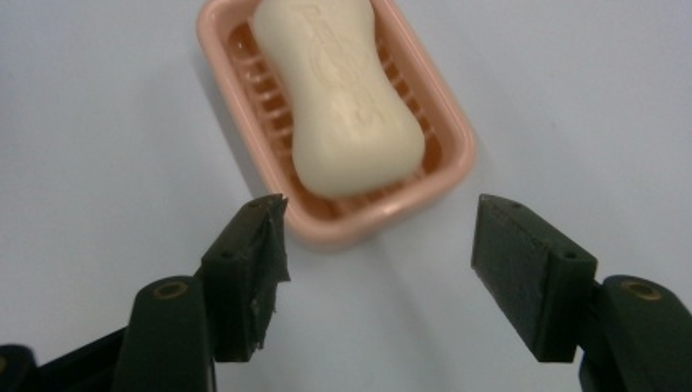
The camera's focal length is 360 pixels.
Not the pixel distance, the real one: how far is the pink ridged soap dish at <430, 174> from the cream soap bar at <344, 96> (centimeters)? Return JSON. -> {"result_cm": 5.3}
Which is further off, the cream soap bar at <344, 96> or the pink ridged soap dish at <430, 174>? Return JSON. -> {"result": "pink ridged soap dish"}
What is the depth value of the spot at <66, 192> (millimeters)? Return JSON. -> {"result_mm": 165}
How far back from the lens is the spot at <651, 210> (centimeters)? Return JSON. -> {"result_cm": 17.9}
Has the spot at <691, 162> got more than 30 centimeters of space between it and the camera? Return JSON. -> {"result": false}
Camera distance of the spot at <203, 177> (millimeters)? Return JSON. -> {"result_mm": 169}
